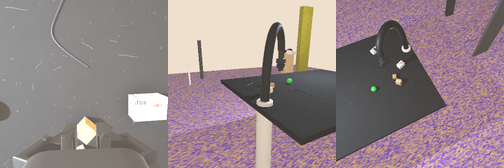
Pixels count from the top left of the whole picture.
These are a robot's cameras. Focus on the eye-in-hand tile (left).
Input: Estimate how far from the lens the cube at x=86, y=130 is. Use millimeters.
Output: 237 mm, roughly.
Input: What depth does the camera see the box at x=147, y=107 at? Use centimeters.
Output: Approximately 22.7 cm.
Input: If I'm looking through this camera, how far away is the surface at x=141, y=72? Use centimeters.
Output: Around 25.2 cm.
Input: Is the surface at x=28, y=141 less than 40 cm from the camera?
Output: yes
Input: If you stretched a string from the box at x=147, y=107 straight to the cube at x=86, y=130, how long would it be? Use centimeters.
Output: Somewhere around 12.3 cm.
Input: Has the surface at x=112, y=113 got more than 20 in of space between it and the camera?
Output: no
